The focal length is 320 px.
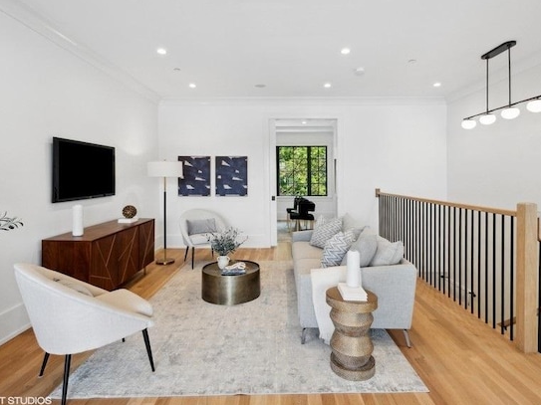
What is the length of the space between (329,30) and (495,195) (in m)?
3.50

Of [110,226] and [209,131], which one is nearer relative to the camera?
[110,226]

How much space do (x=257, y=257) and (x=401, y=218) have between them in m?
2.43

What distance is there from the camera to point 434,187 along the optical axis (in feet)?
19.6

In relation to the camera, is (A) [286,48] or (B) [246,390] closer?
(B) [246,390]

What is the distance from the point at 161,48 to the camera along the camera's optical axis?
376 centimetres

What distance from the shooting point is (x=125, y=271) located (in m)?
3.82

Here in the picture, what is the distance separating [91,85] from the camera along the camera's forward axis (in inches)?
157

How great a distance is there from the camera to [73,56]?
365 cm

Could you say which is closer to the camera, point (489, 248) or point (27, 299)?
point (27, 299)

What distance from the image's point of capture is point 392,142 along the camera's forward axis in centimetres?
598

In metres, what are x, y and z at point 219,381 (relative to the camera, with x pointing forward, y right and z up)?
(2.13, -0.33, -1.18)

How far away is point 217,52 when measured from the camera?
12.6 feet

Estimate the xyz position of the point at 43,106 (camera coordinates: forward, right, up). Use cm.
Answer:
(321, -220, 93)

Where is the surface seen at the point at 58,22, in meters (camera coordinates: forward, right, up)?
(3.18, -2.05, 1.75)

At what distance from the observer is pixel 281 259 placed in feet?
17.5

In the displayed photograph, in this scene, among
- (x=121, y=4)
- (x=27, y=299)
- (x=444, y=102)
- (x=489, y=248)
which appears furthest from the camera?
(x=444, y=102)

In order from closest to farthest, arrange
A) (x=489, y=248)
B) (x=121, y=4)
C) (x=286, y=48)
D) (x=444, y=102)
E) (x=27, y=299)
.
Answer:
(x=27, y=299) < (x=121, y=4) < (x=286, y=48) < (x=489, y=248) < (x=444, y=102)

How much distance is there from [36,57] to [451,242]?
5.90 metres

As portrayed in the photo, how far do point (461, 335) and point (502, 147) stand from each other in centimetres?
317

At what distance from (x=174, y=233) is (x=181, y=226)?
133cm

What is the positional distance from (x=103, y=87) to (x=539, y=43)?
528cm

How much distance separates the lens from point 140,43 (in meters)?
3.64
